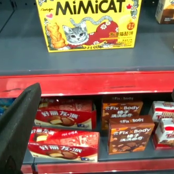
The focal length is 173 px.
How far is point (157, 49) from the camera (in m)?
0.384
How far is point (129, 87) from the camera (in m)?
0.344
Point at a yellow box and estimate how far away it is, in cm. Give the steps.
Location: (88, 23)
Edges: (41, 26), (137, 26)
Size in the image = 137 - 41 = 96 px
True size ≈ 18.4 cm
Depth = focal length * true size / size in the image = 173 * 18.4 / 96 = 33.2 cm
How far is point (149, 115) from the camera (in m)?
0.675
